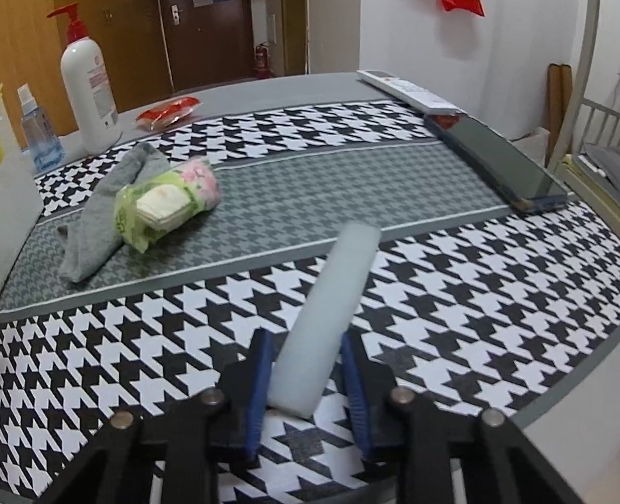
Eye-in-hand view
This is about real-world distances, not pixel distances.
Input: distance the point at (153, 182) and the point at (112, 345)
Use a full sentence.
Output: From the point at (153, 182) to the point at (112, 345) it is 97 mm.
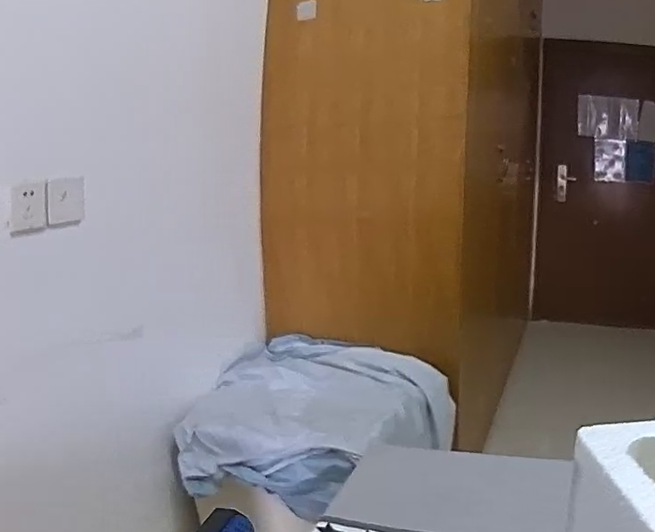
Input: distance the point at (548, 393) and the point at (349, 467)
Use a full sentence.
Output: From the point at (548, 393) to the point at (349, 467) it is 1746 mm.
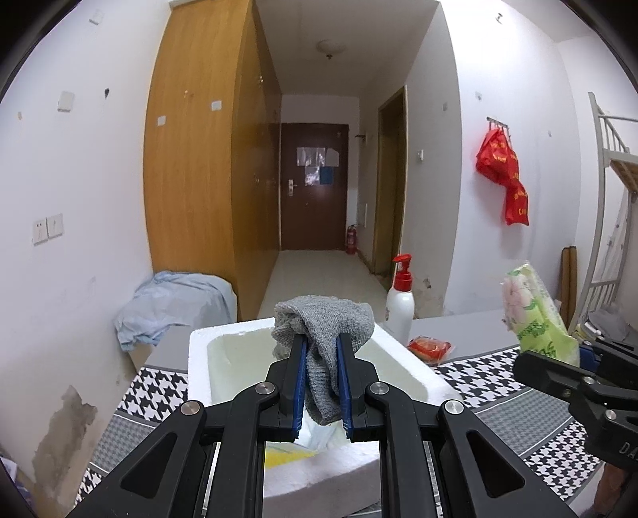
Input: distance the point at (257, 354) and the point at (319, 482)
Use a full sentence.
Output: From the point at (257, 354) to the point at (319, 482) it is 154 mm.
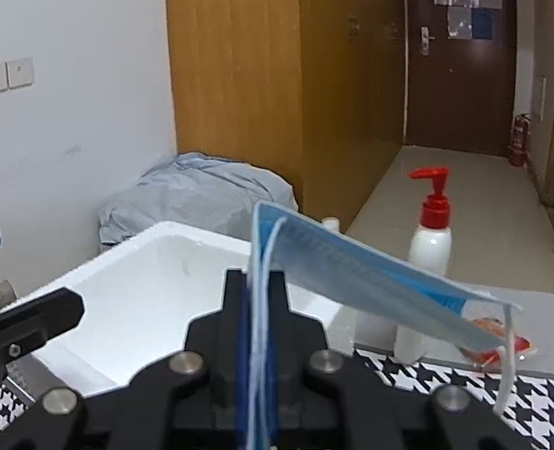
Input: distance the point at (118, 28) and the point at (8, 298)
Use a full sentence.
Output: From the point at (118, 28) to the point at (8, 298) it is 1011 mm.
